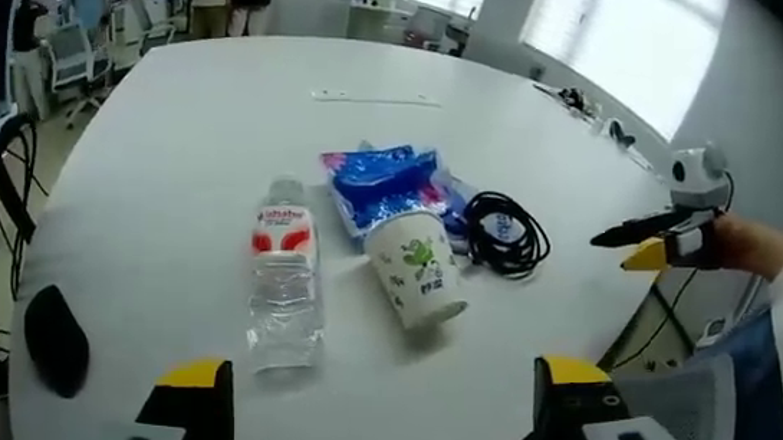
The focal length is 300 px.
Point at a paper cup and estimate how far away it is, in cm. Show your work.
Position in the image: (408, 250)
Opposite edges: (384, 285), (451, 252)
Span in pixels = √((451 − 384)² + (285 − 252)²) = 75 px
True span ≈ 5.8 cm
Depth = focal length × true span ÷ span in pixels = 300 × 5.8 ÷ 75 = 23.2 cm
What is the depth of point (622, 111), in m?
1.688
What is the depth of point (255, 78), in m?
0.536
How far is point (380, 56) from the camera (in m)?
0.848
